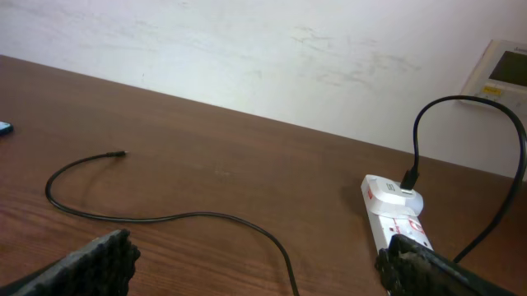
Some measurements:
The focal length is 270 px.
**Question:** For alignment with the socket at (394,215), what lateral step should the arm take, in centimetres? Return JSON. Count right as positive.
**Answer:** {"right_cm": 17.3}

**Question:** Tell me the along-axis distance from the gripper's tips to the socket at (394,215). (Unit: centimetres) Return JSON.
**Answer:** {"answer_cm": 21.0}

